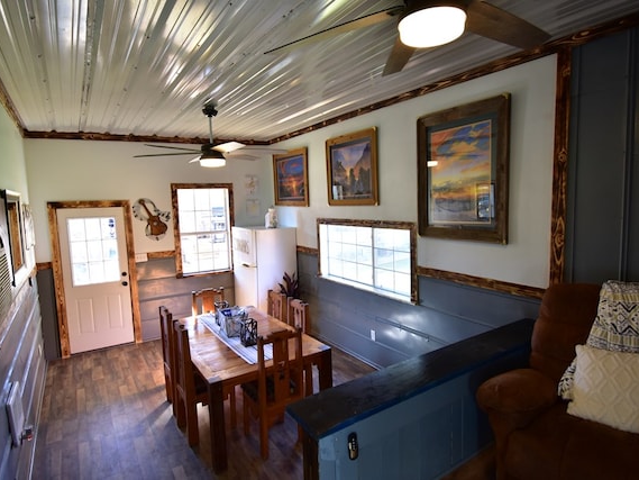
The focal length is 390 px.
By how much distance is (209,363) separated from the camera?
2826mm

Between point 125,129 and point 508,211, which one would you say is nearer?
point 508,211

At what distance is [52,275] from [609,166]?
5.46 meters

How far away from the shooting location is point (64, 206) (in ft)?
15.3

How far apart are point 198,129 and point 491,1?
146 inches

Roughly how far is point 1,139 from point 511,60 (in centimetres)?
357

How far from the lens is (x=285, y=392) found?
2.80 meters

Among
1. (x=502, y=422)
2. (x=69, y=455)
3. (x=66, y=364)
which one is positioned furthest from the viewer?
(x=66, y=364)

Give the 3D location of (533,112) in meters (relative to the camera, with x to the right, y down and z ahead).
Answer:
(1.39, -0.82, 2.51)

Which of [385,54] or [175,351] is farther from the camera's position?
[175,351]

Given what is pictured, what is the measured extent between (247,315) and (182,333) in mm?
856

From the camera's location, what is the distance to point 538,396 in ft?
6.57

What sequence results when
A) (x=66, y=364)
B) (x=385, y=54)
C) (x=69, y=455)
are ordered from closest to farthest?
(x=385, y=54)
(x=69, y=455)
(x=66, y=364)

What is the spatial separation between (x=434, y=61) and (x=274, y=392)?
99.4 inches

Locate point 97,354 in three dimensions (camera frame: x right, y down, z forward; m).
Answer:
(-2.70, 1.39, 4.82)

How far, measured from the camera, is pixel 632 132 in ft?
6.82

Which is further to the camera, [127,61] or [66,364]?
[66,364]

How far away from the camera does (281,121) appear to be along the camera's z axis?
14.6ft

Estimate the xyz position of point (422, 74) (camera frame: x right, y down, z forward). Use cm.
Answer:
(77, -122, 289)

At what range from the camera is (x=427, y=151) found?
3.26 meters

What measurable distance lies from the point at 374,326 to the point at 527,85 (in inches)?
100

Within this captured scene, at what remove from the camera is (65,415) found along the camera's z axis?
3.43 m

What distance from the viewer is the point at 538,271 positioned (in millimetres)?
2565
